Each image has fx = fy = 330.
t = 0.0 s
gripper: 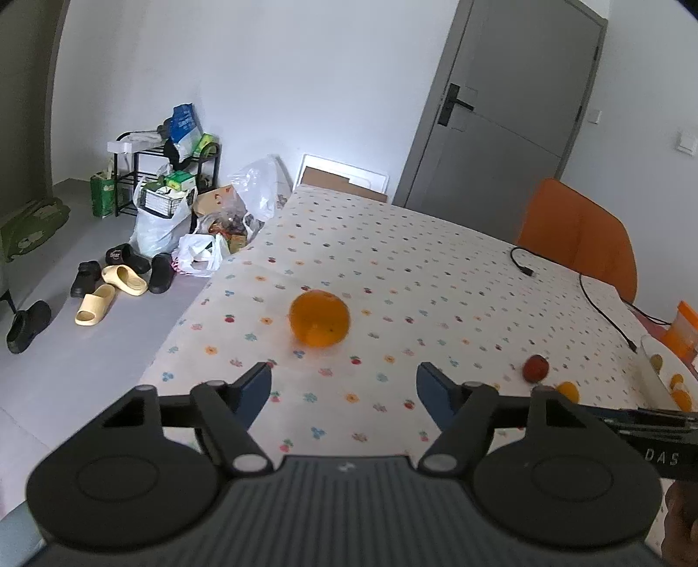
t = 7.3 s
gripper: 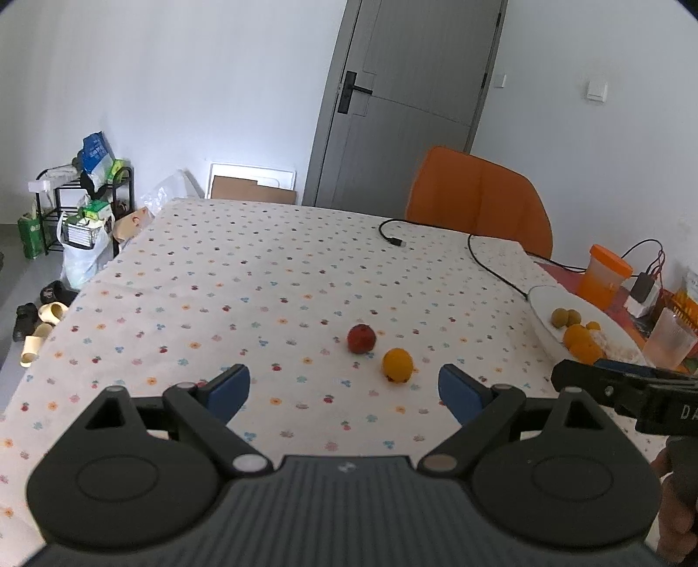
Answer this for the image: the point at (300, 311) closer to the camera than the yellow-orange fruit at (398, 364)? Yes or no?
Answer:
no
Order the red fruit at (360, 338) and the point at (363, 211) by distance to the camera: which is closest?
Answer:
the red fruit at (360, 338)
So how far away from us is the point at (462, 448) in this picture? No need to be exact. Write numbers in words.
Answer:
six centimetres
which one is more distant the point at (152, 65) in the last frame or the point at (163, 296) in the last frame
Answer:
the point at (152, 65) in the last frame
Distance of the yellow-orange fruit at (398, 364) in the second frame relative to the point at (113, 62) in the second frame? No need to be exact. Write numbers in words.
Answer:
two hundred one centimetres
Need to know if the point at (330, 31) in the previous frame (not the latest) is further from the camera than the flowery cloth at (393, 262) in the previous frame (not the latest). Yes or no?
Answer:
yes
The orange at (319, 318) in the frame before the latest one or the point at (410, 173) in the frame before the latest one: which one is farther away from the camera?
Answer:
the point at (410, 173) in the frame before the latest one
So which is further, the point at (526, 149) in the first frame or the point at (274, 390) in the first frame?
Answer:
the point at (526, 149) in the first frame
